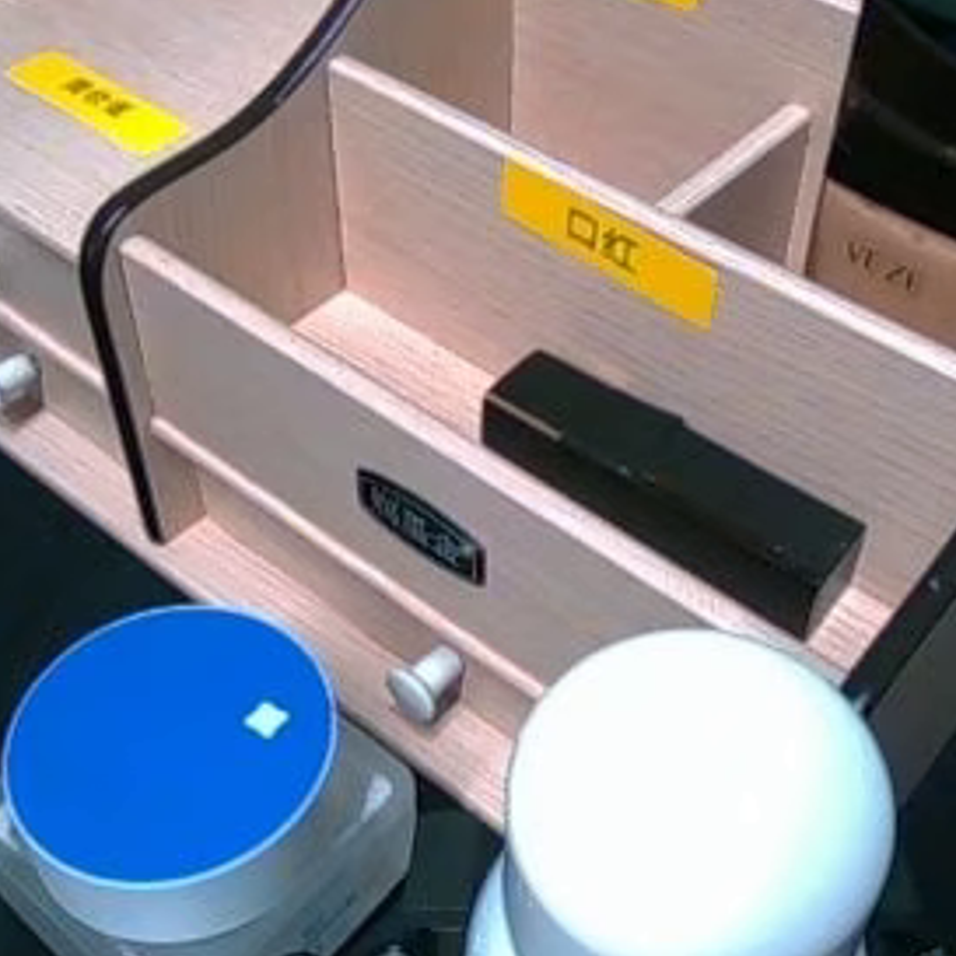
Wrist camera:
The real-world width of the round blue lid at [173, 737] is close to 0.053 metres.
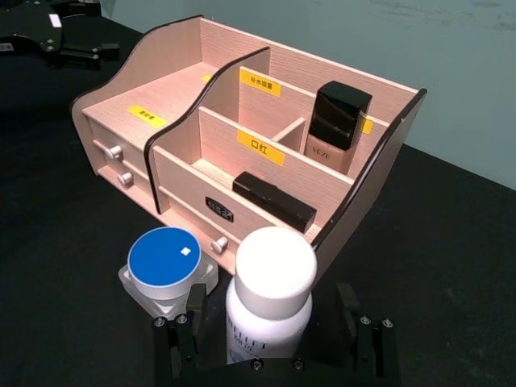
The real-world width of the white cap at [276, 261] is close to 0.035 metres.
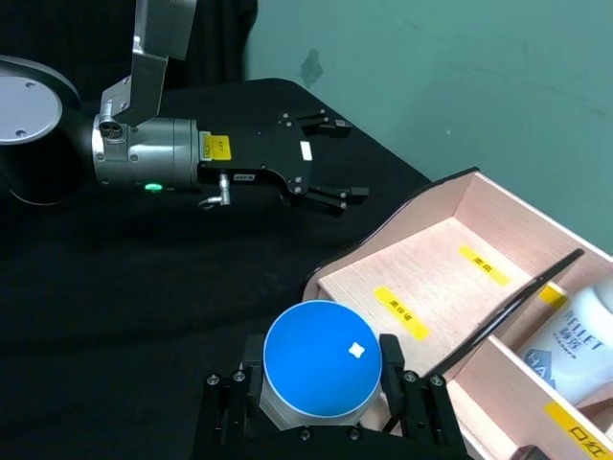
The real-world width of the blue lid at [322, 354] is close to 0.047 metres.
